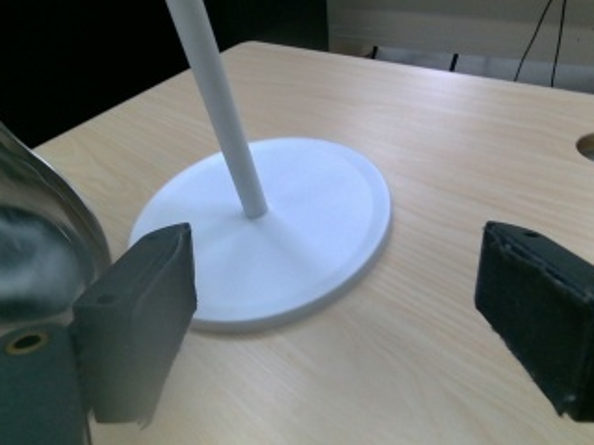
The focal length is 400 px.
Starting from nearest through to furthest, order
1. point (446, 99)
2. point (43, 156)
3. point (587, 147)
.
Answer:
point (587, 147)
point (446, 99)
point (43, 156)

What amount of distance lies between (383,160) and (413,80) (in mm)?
159

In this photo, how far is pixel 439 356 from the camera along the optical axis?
0.713 feet

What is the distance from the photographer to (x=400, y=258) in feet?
0.892

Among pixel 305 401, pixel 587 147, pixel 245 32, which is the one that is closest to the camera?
pixel 305 401

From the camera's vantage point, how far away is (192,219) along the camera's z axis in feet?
1.078

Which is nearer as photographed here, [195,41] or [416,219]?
[195,41]

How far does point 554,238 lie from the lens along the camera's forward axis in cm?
26.2

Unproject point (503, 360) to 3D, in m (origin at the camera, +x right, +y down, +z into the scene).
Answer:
(0.108, 0.072, 0.209)

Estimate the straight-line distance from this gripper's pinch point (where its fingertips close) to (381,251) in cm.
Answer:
17.0

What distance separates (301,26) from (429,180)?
103.9cm

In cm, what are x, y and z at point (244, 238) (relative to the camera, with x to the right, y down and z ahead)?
(-3.9, 1.2, 30.1)

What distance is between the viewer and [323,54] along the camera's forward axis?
56.3 cm

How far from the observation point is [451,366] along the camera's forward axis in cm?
21.3

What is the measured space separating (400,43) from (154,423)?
5.168 ft

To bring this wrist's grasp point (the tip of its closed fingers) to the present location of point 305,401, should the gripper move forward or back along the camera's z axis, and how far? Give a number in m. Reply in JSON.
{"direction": "forward", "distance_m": 0.101}

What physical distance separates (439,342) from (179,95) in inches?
18.48

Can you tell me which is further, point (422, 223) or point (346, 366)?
point (422, 223)

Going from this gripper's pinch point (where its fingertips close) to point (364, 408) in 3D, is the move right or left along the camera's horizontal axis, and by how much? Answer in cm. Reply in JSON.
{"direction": "right", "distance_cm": 2.5}

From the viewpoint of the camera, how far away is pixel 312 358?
23.0 centimetres

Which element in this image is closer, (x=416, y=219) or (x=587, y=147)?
(x=416, y=219)

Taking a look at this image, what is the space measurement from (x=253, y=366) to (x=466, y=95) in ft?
1.131

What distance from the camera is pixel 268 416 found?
0.693ft

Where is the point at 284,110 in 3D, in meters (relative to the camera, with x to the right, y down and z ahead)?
(-0.014, -0.129, 0.462)

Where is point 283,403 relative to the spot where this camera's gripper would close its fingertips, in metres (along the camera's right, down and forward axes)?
(-0.017, 0.090, 0.102)

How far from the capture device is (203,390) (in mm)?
229

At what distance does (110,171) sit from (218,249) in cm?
20.8
